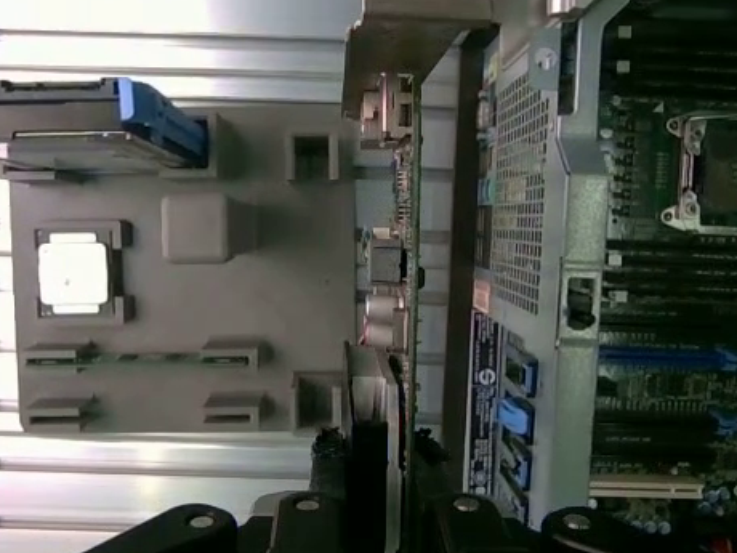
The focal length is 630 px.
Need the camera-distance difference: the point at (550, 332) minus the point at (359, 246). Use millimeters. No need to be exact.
about -155 mm
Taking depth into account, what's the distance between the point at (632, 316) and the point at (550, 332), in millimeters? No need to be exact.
about 173 mm
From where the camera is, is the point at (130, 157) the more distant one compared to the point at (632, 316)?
no
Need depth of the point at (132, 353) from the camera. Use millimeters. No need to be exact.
about 395 mm
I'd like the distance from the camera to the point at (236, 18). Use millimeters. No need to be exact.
about 394 mm
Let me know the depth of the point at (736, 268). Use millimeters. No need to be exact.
about 398 mm
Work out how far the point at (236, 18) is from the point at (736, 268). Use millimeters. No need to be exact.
about 351 mm
